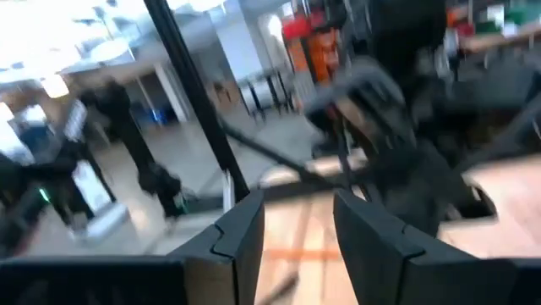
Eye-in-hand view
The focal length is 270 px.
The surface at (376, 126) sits 0.19 meters from the camera.
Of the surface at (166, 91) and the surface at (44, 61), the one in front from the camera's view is the surface at (44, 61).
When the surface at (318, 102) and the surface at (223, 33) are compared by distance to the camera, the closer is the surface at (318, 102).
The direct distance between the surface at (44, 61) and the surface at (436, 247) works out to 5.08 meters.
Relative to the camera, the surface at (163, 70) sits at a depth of 4.86 meters.
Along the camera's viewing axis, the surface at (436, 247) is 0.06 meters out.
